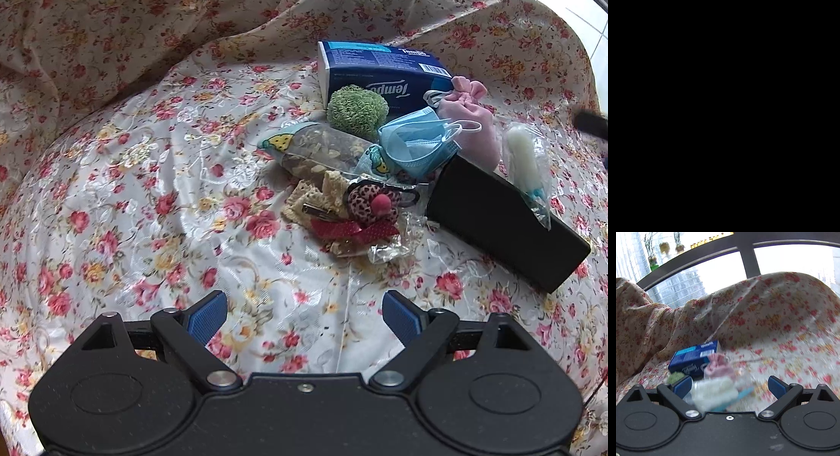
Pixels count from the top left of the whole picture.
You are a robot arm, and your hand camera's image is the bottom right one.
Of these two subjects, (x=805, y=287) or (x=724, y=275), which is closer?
(x=805, y=287)

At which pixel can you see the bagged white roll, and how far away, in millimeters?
(713, 396), 198 millimeters

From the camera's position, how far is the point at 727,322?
1.405 feet

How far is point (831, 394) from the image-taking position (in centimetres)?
6.3

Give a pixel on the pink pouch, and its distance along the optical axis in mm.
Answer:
[718,368], 289 mm

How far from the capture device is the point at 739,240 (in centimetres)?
43.1

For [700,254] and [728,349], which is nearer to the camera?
[728,349]

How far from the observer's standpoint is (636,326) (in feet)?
1.688

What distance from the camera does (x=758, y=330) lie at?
43.6 centimetres

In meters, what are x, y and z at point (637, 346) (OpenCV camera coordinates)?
(-0.456, 0.010, 0.533)

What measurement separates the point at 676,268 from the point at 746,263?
38.5cm

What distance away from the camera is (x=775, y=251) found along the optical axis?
18.79 inches

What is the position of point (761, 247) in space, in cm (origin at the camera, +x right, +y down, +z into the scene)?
(15.4, -45.4, 46.2)

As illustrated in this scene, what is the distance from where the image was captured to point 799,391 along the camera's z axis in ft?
0.246

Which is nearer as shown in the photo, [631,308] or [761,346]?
[761,346]

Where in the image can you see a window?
(710, 266)

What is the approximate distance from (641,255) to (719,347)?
840 millimetres

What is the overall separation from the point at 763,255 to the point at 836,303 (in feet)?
1.252

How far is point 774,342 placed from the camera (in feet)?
1.333

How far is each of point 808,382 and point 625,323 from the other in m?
0.768
